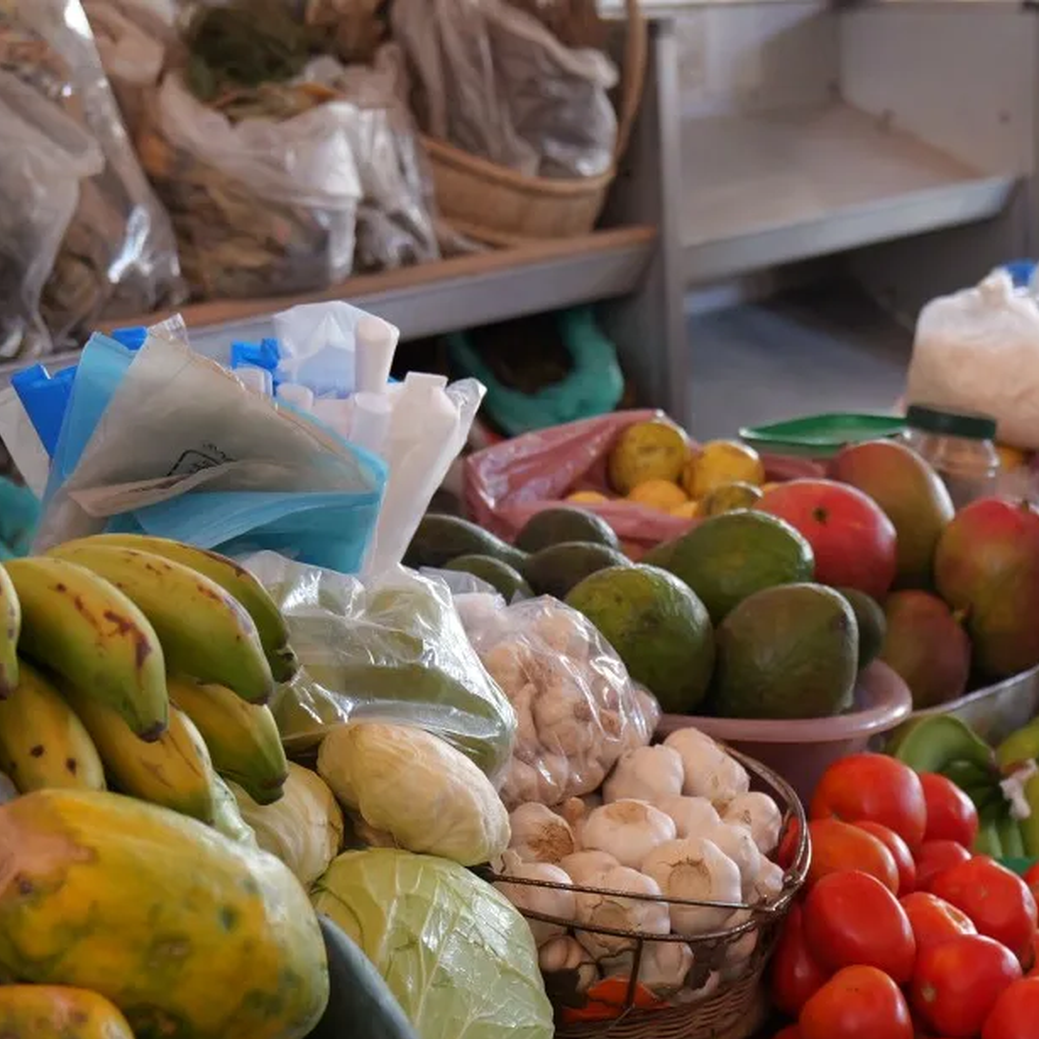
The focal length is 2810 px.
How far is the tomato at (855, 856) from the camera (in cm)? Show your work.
Opposite edges: (810, 860), (899, 872)
True span ~ 5.5 cm
Span in pixels = sqrt((899 - 810)**2 + (872 - 860)**2) = 90 px
Depth = focal length * true span / span in pixels = 2810 * 5.5 / 90 = 171.7 cm
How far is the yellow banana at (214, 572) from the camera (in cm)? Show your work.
Opposite edges: (89, 537), (293, 676)
True span ~ 15.3 cm
Span in pixels = sqrt((293 - 89)**2 + (676 - 537)**2) = 247 px
Depth = focal length * true span / span in pixels = 2810 * 15.3 / 247 = 174.1 cm
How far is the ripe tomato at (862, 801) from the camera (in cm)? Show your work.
Opposite edges: (812, 796), (926, 827)
True span ~ 7.3 cm
Span in pixels = sqrt((926 - 812)**2 + (827 - 796)**2) = 118 px
Depth = focal length * true span / span in pixels = 2810 * 7.3 / 118 = 173.8 cm
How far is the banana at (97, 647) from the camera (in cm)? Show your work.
Opposite edges: (5, 566), (166, 677)
True span ~ 9.8 cm
Span in pixels = sqrt((166 - 5)**2 + (677 - 566)**2) = 196 px
Depth = focal length * true span / span in pixels = 2810 * 9.8 / 196 = 140.5 cm
